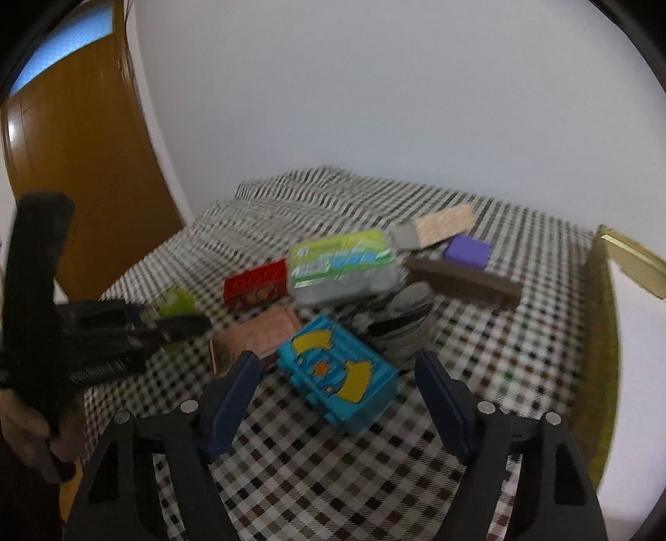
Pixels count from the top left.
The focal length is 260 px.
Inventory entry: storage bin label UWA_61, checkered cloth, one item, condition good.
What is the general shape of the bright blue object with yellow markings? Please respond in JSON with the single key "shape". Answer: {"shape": "rectangular box"}
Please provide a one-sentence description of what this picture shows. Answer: A dark gripper is positioned over a surface covered with a checkered cloth, on which several small objects of various colours are gathered, with a white wall and a wooden door in the background.
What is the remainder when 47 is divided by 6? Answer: The remainder is 5.
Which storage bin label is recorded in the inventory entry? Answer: UWA_61
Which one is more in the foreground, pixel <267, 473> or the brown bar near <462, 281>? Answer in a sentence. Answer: Of pixel <267, 473> and the brown bar near <462, 281>, the lower depth value goes to pixel <267, 473>.
